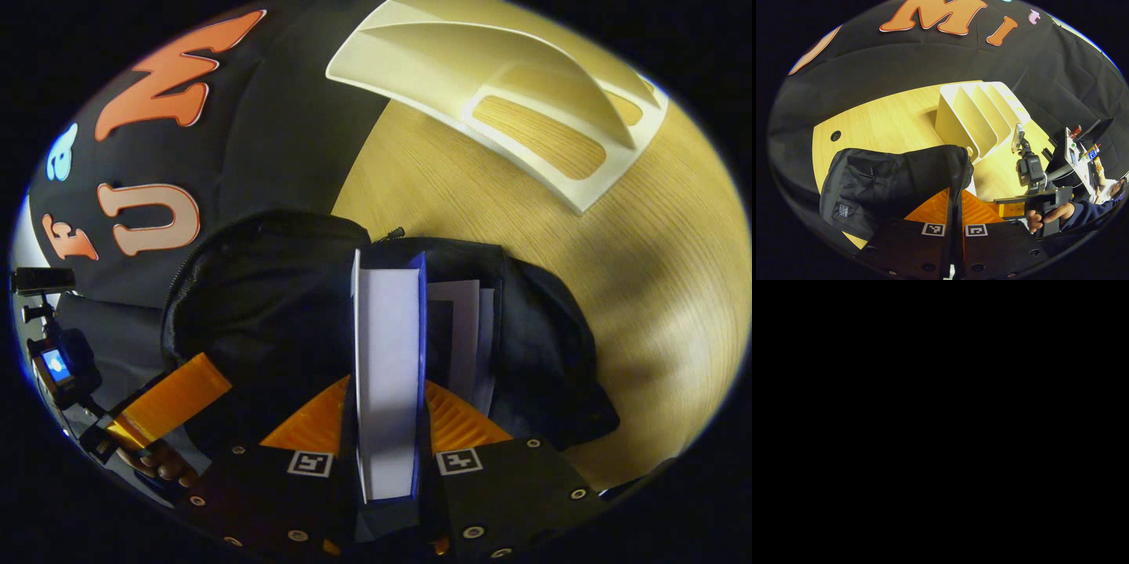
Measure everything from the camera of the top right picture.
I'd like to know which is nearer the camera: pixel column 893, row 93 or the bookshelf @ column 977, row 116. the bookshelf @ column 977, row 116
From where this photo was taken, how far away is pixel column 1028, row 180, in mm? 170 millimetres
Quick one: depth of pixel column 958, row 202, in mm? 101 millimetres
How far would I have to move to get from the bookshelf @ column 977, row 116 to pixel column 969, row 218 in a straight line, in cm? 35.5 centimetres
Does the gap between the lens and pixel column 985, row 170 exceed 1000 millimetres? no
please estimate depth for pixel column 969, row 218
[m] 0.075 metres
